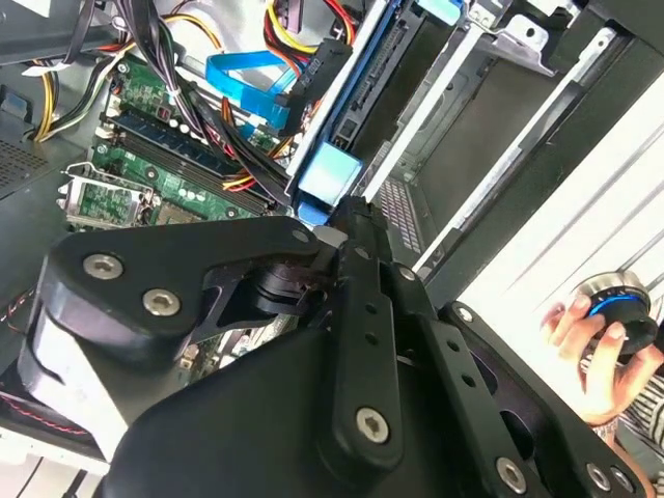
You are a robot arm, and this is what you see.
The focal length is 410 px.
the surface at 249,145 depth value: 11.0 inches.
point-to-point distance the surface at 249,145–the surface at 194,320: 8.9 inches.
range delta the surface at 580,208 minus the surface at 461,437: 11.8 inches.
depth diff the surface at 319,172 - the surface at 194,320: 5.0 inches.
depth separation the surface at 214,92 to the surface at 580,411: 3.2 inches.
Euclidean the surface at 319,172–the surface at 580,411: 15.3 inches.
